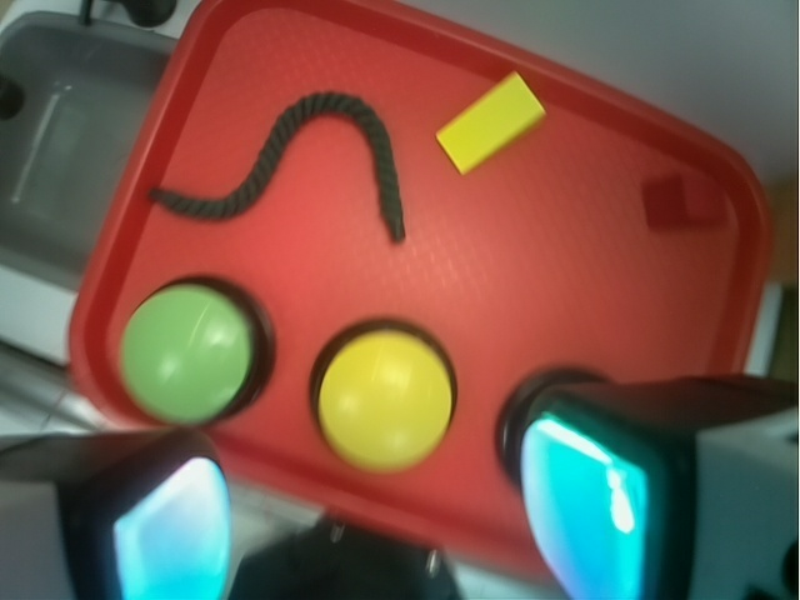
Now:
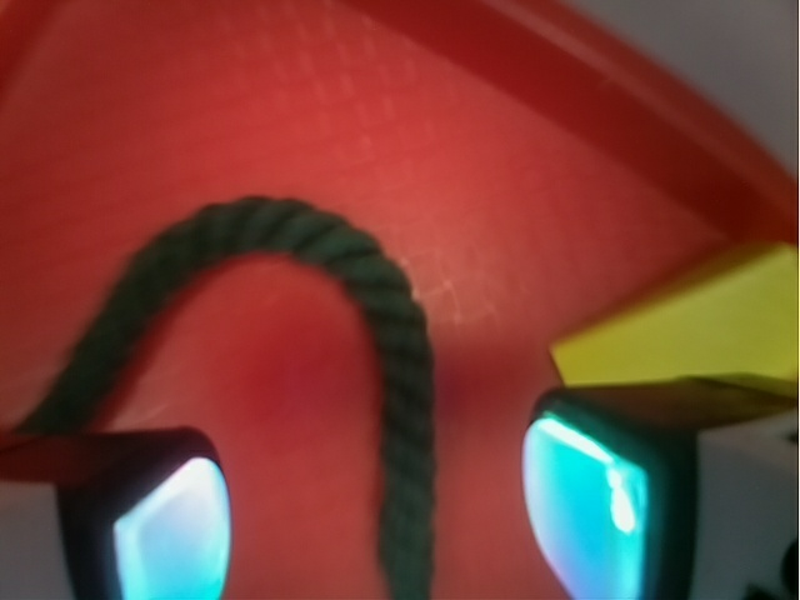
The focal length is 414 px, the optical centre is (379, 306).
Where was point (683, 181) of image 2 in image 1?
[485, 69]
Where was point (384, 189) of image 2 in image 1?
[363, 90]
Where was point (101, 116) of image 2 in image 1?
[251, 78]
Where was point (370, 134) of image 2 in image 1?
[355, 71]
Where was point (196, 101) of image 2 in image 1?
[287, 68]
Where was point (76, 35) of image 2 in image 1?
[234, 48]
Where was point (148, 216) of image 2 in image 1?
[275, 112]
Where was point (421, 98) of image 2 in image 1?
[373, 55]
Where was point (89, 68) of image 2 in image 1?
[242, 60]
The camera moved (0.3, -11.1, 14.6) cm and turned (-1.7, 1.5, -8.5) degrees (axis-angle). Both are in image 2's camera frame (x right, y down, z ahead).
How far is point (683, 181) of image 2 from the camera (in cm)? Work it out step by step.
Match in image 1: (485, 69)
Lens distortion: too large to triangulate
Estimated depth ≈ 10.0 cm
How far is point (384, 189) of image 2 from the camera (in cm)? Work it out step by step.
Match in image 1: (363, 90)
Lens distortion: small
With the camera's turn undone = (363, 90) rotated by (1.7, -1.5, 8.5) degrees = (385, 73)
Disparity in y = 73 − 189 = -116 px
Pixels from centre = 73 − 306 = -233 px
Depth = (focal length × move down − pixels from centre × move ahead) ÷ disparity = (414 × (-11.1) − (-233) × 14.6) ÷ (-116) = (-4595.4 − (-3401.8)) ÷ (-116) = -1193.6 ÷ (-116) = 10.3 cm
